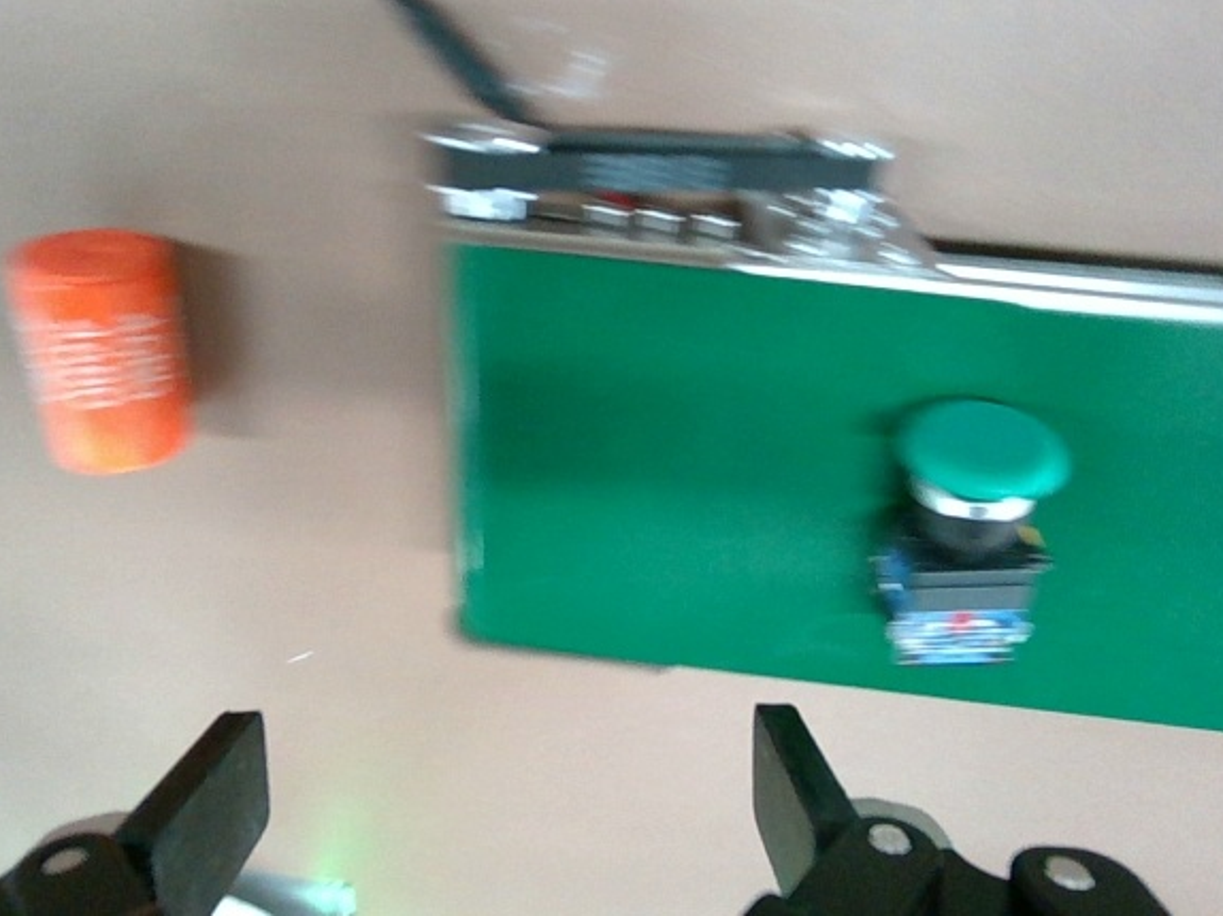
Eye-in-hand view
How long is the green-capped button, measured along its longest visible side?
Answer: around 4.3 cm
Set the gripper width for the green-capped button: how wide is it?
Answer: around 2.7 cm
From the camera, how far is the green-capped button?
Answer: around 22.2 cm
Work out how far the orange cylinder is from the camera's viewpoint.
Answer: around 27.4 cm
